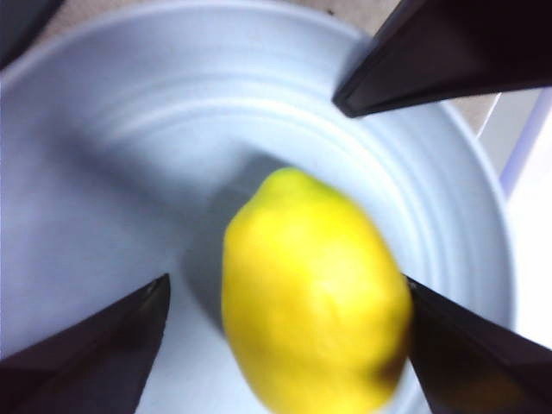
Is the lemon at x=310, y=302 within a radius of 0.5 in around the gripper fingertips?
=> No.
